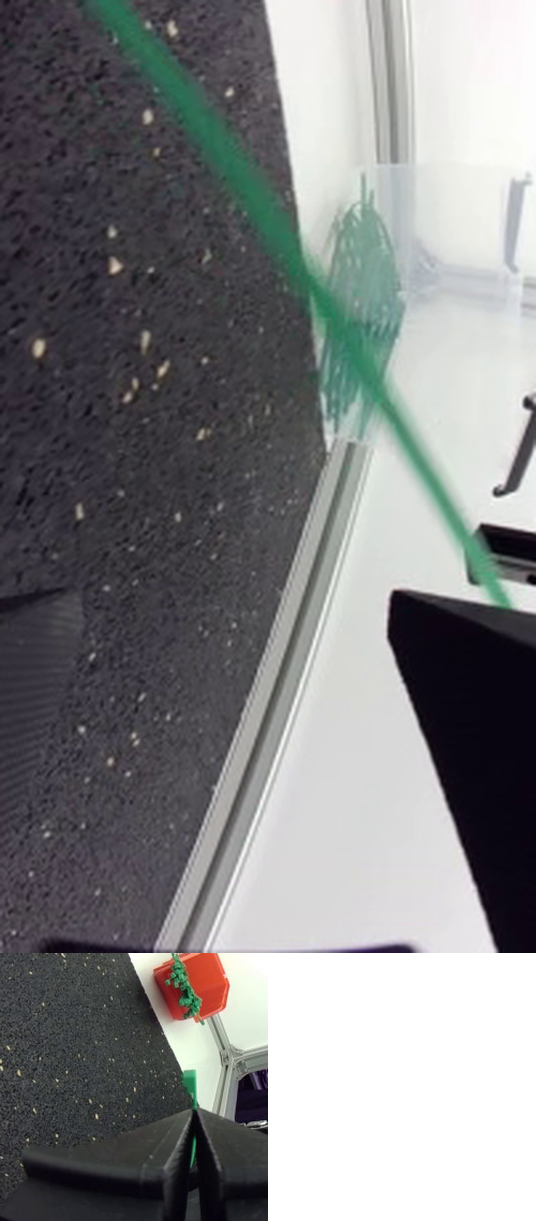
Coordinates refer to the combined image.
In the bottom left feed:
Prompt: Guess how far the surface at (5, 1108) is from the lens.
Response: 20.1 cm

Prompt: Guess how far the red box near (203, 976) is from the lens.
Response: 61.3 cm

Prompt: Guess how far the surface at (164, 1103) is from the lens.
Response: 42.7 cm

